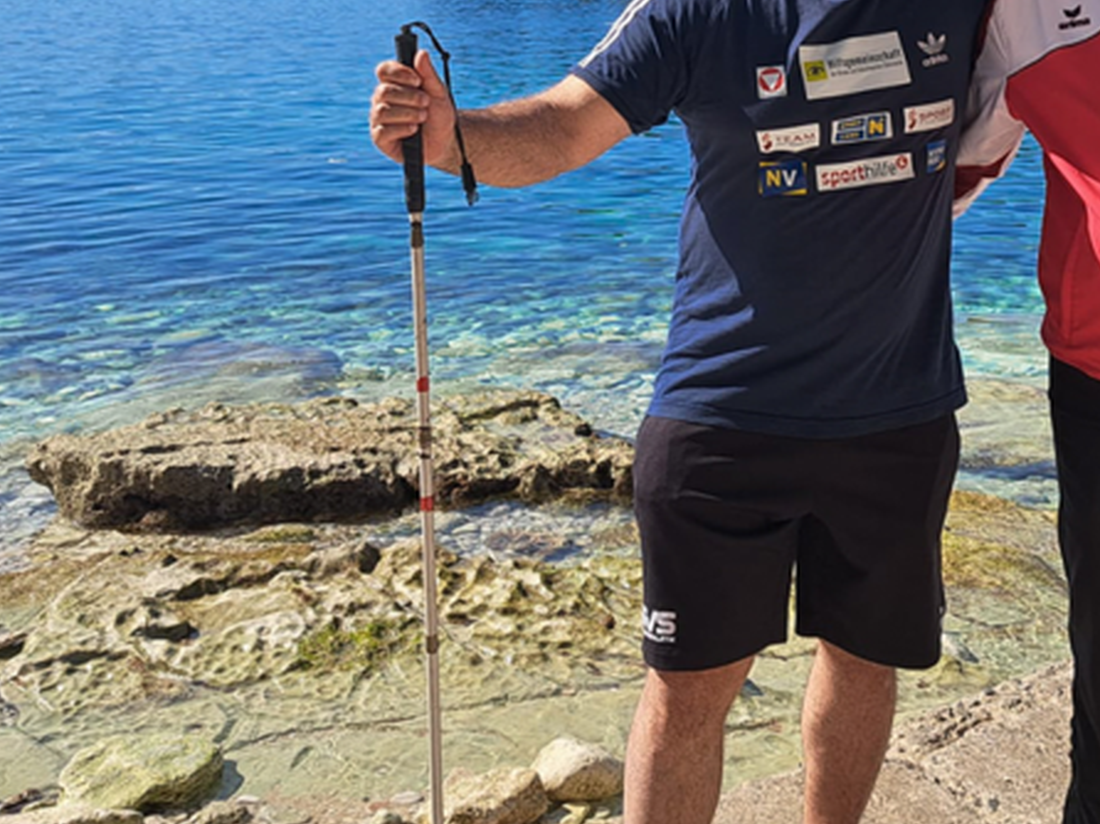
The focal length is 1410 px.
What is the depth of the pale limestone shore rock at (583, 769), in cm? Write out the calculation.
Opposite edges: (533, 768), (623, 768)
Actual size ≈ 27.2 cm
Apparent size = 623 - 533 = 90 px
Distance from the camera = focal length * actual size / apparent size = 1410 * 27.2 / 90 = 426.1 cm
